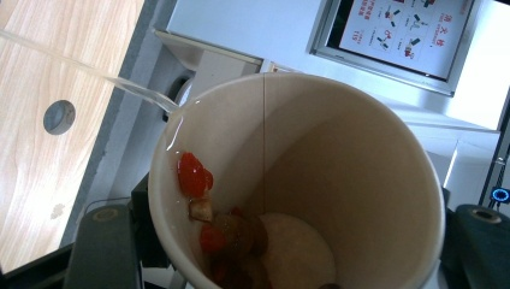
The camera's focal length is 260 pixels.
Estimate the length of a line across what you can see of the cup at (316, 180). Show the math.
True span ≈ 7.9 cm
Endpoints: (149, 179), (437, 181)
Apparent span = √((437 − 149)² + (181 − 179)²) = 288 px
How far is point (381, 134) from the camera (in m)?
0.090
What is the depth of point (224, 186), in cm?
12.7
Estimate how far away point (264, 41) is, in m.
1.466
